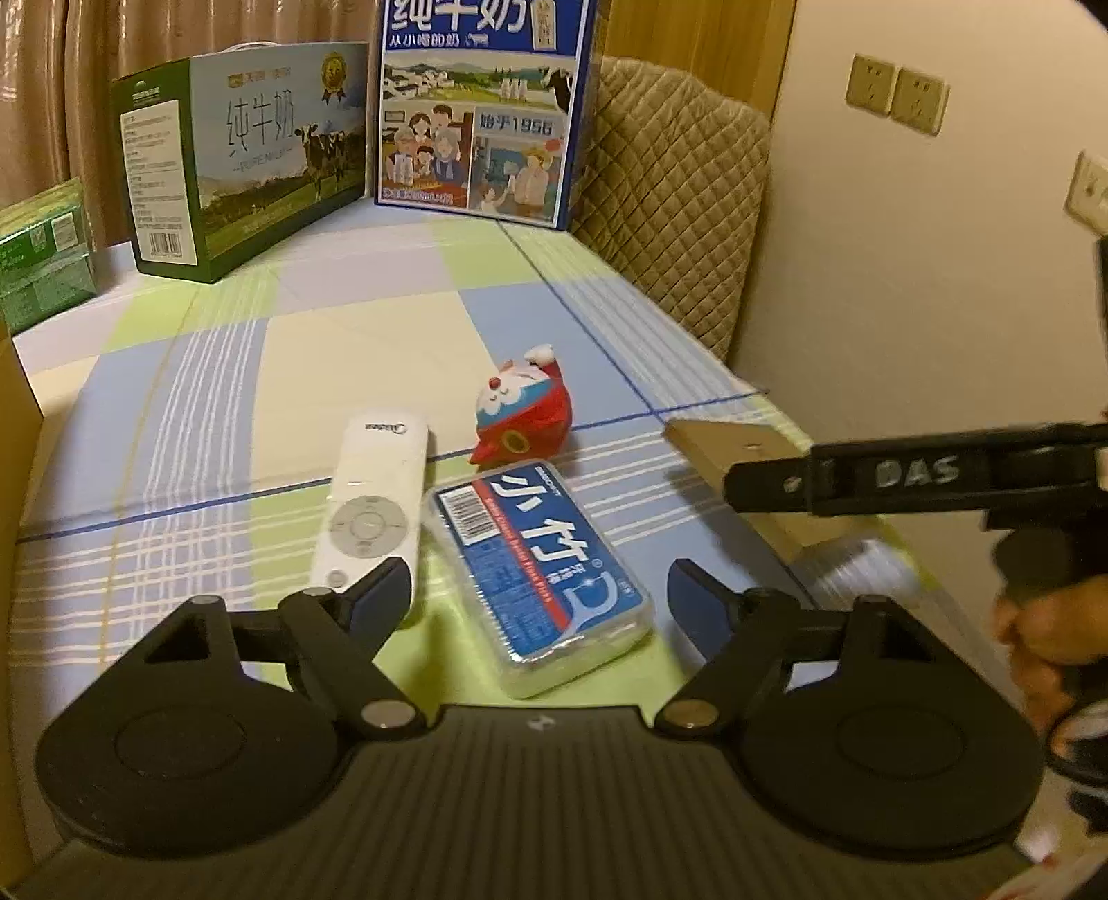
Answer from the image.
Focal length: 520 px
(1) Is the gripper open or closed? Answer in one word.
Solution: Open
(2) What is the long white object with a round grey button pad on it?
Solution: A remote control
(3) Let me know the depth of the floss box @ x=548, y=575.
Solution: Somewhere near 17cm.
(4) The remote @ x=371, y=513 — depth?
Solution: 20cm, roughly.
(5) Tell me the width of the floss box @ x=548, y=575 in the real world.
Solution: Roughly 5cm.
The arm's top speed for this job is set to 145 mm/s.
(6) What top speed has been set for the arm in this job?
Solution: The arm's top speed is set to 145 mm/s.
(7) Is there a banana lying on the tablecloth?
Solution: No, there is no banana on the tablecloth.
